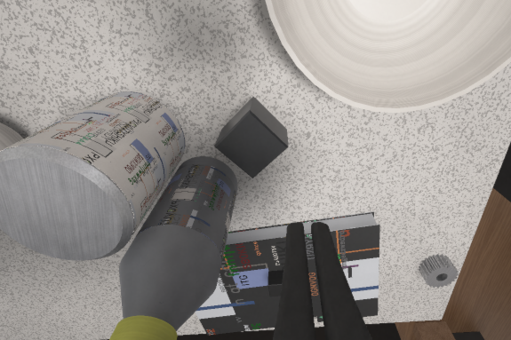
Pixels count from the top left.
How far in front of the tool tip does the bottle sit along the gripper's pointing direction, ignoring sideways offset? 1.9 cm
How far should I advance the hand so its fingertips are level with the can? 3.0 cm
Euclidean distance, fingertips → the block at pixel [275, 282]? 19.3 cm
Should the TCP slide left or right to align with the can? Left
